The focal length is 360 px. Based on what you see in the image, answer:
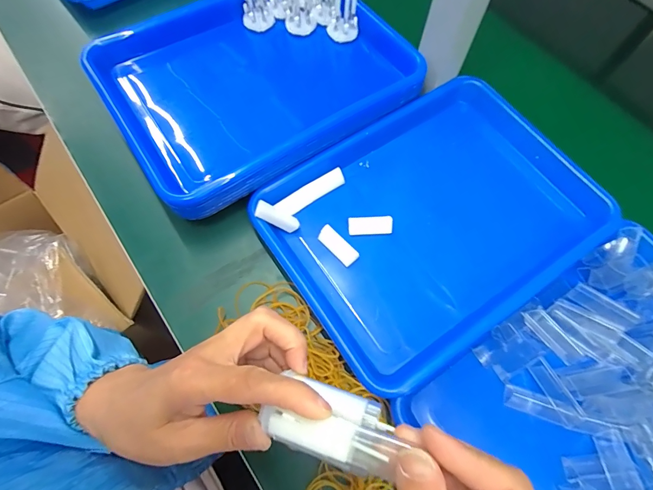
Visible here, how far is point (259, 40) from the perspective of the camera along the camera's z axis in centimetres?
48.4

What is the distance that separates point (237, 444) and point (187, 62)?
46.0 centimetres

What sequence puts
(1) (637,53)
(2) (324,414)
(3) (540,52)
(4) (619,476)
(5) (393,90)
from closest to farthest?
1. (2) (324,414)
2. (4) (619,476)
3. (5) (393,90)
4. (3) (540,52)
5. (1) (637,53)

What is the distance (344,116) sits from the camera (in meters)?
0.390

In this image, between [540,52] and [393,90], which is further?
[540,52]

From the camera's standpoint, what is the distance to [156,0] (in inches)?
22.01

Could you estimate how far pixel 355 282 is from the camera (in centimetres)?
37.9

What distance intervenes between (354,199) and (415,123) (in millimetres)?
128

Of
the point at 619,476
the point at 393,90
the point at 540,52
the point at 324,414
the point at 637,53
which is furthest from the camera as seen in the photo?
the point at 637,53

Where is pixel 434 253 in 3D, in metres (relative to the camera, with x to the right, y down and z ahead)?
(0.120, 0.010, 0.404)

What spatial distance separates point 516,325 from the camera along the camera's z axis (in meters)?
0.351

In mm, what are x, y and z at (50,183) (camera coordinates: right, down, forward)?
(-856, -190, 1131)

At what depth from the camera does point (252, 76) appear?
51.7 cm

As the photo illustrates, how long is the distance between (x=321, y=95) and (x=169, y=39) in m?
0.215

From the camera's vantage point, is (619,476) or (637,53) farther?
(637,53)

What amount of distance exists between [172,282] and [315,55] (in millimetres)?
353

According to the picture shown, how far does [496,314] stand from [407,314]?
8.2cm

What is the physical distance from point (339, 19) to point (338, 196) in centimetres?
22.6

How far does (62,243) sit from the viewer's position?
1.854 feet

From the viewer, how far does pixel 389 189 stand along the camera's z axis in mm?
428

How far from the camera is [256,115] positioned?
563mm

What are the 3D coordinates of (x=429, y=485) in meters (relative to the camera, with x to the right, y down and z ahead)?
(0.046, 0.107, 0.161)
